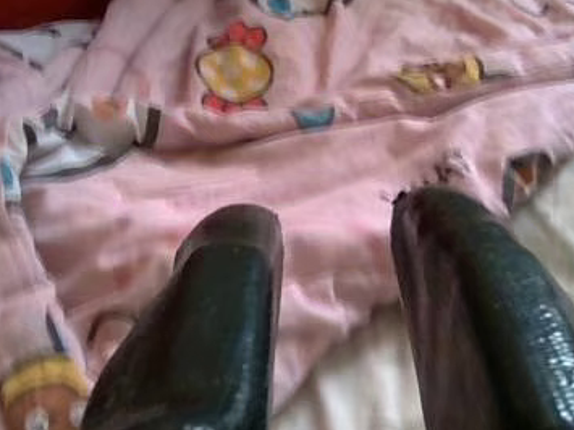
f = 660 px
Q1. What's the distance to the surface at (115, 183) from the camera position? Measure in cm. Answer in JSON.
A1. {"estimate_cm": 44.8}

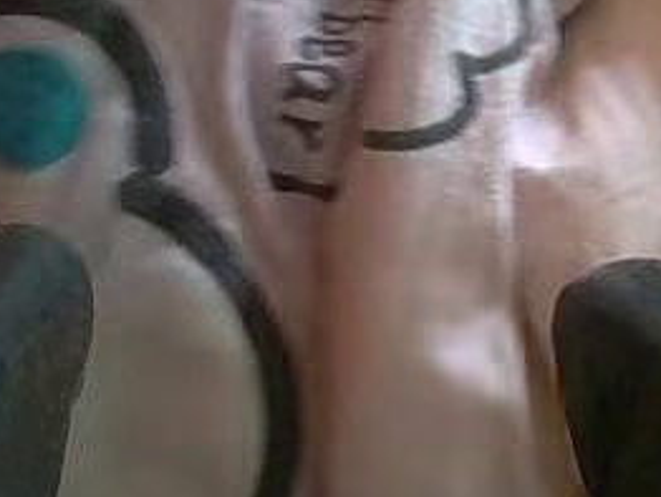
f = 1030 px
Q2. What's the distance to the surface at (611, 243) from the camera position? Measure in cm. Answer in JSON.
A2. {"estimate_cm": 23.4}

